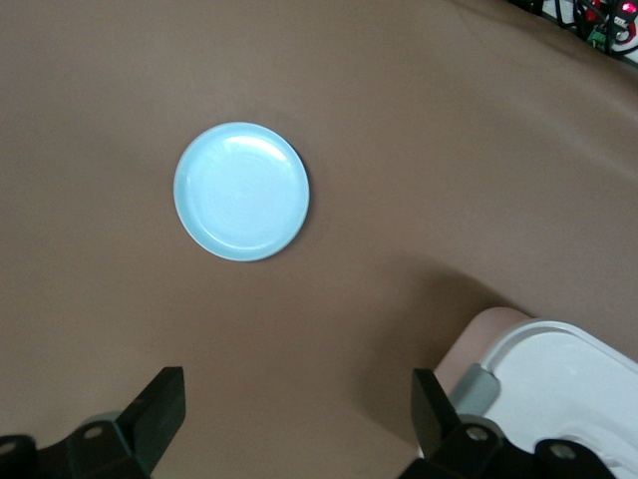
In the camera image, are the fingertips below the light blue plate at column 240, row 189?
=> yes
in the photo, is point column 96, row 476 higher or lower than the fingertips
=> lower
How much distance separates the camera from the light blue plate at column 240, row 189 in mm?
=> 533
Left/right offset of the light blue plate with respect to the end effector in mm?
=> 103 to the left
